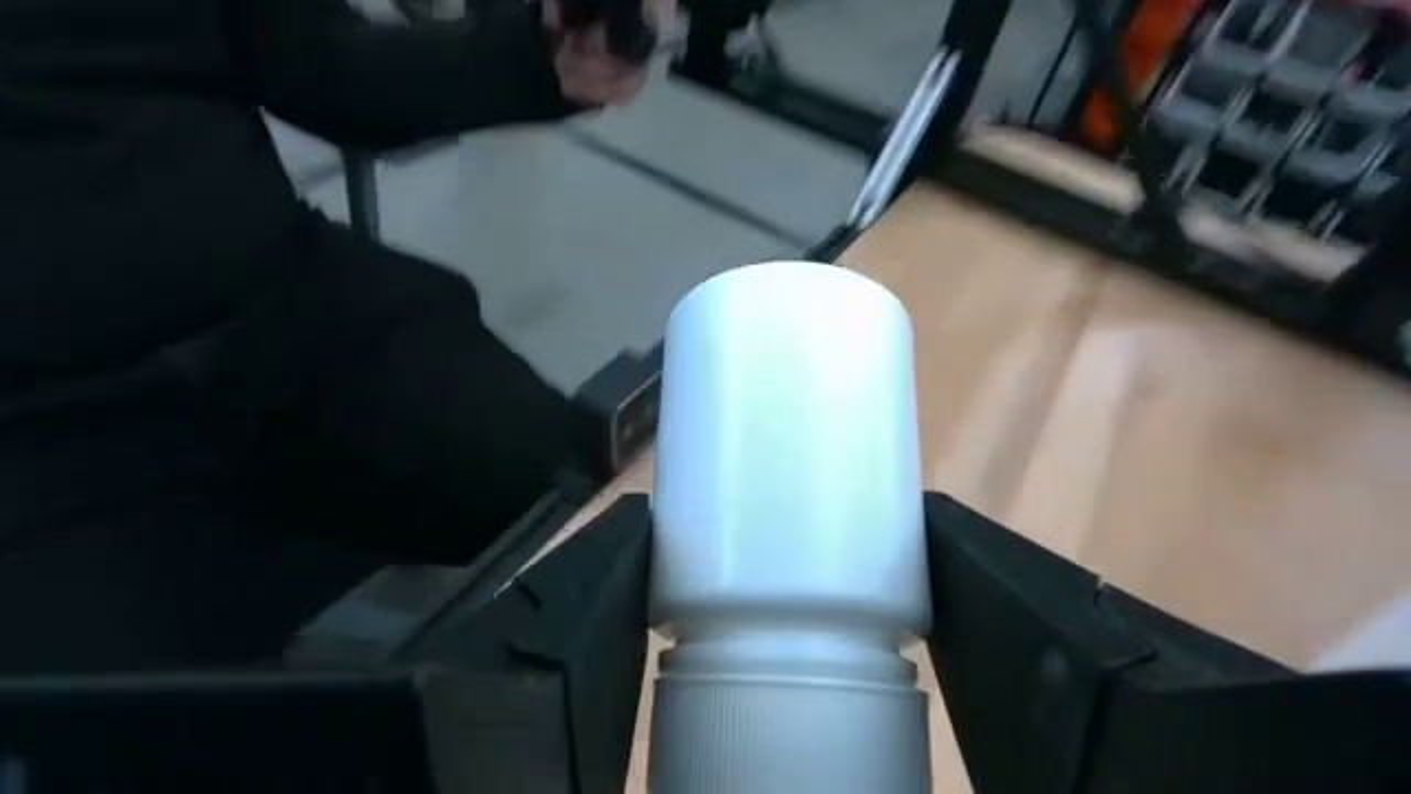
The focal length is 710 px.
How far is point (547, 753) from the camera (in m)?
0.058
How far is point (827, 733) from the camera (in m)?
0.079
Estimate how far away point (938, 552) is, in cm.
8.9
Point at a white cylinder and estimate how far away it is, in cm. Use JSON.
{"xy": [790, 592], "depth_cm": 8.3}
